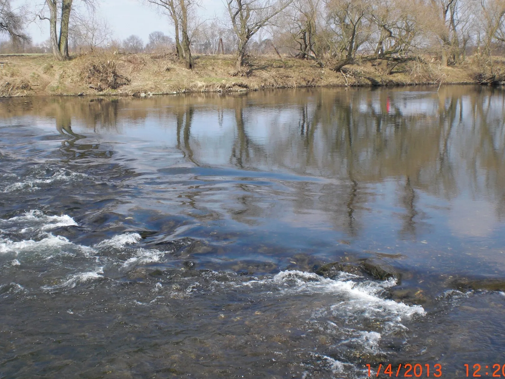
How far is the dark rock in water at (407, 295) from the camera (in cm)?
506.6
